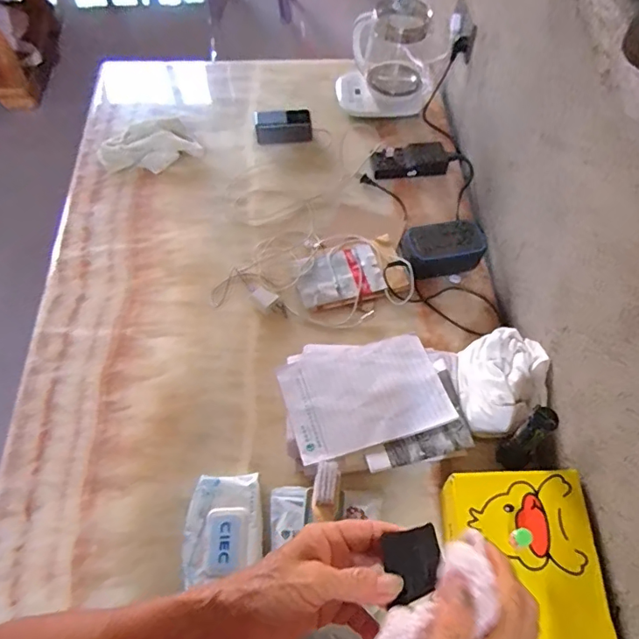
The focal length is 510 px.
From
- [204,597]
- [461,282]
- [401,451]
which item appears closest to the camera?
[204,597]

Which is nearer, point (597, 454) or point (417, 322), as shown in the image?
point (597, 454)

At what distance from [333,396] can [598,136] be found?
0.52 m

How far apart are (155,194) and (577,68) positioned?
84.4 centimetres

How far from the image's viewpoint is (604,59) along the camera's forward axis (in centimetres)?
65.3

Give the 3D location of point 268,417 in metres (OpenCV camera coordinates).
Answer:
(-0.086, 0.168, 0.852)

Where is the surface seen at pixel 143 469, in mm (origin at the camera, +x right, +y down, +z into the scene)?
(-282, 245, 812)

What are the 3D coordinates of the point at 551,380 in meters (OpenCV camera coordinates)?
(0.371, 0.099, 0.782)

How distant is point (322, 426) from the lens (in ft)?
2.62

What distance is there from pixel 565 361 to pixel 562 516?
231 mm

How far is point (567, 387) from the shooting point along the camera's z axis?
0.73 metres

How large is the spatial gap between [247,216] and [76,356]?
1.450 ft

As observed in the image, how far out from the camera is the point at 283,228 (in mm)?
1098

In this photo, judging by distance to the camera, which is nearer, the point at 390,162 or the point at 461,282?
the point at 461,282

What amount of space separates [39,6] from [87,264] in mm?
1893

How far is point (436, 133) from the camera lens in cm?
128.9

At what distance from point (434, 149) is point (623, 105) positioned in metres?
0.59

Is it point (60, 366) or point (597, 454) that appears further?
point (60, 366)

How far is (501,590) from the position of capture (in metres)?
0.27

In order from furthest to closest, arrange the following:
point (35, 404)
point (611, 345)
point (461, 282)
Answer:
point (461, 282), point (35, 404), point (611, 345)

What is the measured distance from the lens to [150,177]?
3.936 ft

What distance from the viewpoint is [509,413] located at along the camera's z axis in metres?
0.78

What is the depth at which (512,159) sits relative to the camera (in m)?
0.95
